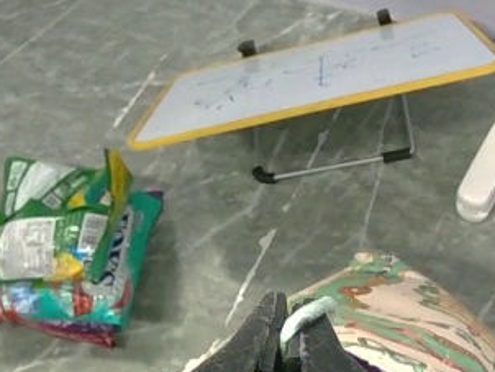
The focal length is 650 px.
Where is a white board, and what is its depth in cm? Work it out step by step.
Pixel: (390, 59)
Endpoints: (148, 114), (487, 38)
Apparent size = √((487 - 148)² + (114 - 38)²) = 347 px
True size ≈ 29.8 cm
Distance = focal length · true size / apparent size = 650 · 29.8 / 347 = 55.8 cm
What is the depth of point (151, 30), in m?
0.751
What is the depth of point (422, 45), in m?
0.562
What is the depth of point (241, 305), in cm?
57.0
